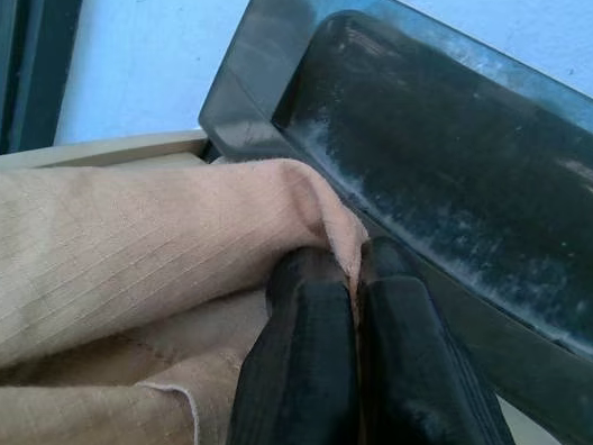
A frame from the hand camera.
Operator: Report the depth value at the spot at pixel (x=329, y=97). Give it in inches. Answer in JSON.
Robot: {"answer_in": 12.1}
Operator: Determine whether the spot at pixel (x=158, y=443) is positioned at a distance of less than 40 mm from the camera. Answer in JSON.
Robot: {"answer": false}
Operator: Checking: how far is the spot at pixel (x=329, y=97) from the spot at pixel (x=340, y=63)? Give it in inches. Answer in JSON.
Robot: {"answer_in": 0.9}
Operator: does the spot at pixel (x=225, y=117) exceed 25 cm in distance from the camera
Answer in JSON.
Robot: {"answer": true}
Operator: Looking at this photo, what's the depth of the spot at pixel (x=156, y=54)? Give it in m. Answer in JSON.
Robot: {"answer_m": 0.570}
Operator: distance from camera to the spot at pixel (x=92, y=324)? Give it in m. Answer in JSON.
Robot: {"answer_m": 0.080}
